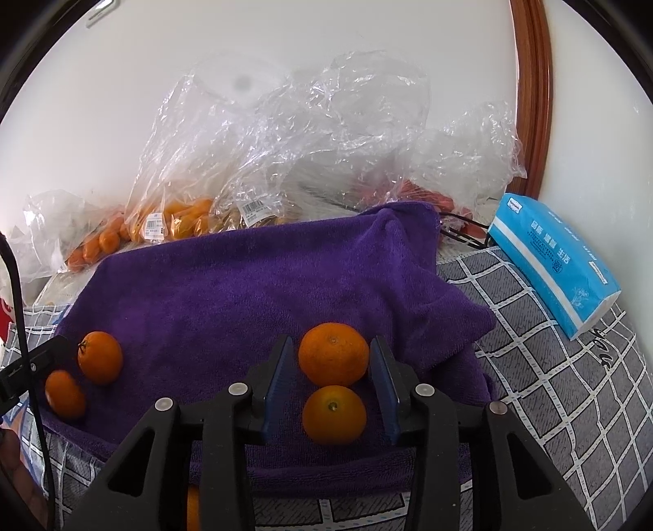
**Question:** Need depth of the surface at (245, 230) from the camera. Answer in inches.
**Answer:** I'd estimate 9.0 inches.

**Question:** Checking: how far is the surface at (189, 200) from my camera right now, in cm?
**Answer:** It's about 28.9 centimetres away.

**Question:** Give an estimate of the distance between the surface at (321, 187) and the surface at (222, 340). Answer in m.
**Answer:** Estimated: 0.183 metres.

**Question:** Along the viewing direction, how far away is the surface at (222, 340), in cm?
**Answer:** The camera is 16.9 centimetres from the surface at (222, 340).

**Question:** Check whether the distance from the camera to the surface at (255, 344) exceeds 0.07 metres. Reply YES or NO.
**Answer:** YES

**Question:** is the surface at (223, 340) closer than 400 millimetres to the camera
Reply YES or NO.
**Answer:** YES

